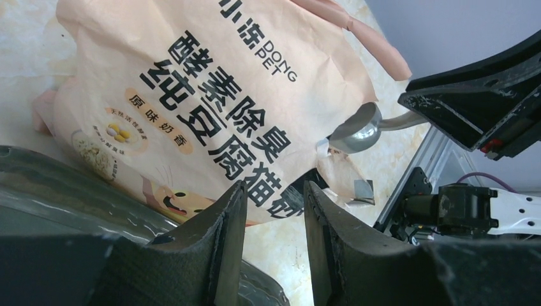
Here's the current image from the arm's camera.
1. The bag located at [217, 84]: left or right of the hand? Tell me briefly.
Measured against the claw, the bag lies left.
2. camera to the bag distance pls
Tell me briefly.
The bag sits 17.3 cm from the camera.
